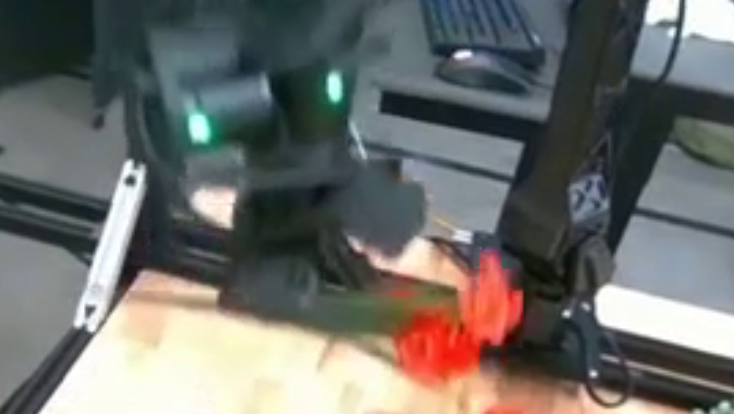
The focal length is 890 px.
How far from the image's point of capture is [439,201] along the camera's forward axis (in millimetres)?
2735

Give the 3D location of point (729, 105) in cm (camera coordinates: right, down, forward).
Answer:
(44.3, -12.1, 115.9)

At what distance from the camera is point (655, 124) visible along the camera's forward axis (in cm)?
118.3

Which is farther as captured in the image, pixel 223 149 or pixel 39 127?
pixel 39 127

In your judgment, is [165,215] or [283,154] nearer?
[283,154]

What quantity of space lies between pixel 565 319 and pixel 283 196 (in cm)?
36.4

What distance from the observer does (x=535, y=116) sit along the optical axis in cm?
117.7

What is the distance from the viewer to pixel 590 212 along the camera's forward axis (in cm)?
75.1

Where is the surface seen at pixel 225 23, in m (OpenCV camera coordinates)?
(-0.075, -0.095, 0.469)

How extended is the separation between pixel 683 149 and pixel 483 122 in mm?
2622

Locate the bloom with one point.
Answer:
[483,316]

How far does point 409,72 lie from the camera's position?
121.6 cm

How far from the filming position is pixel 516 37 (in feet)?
4.355

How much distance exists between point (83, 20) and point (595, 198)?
2.688 m

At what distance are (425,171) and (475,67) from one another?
1694 mm

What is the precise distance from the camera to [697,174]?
346.7 centimetres

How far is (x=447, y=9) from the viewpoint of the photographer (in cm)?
138.7
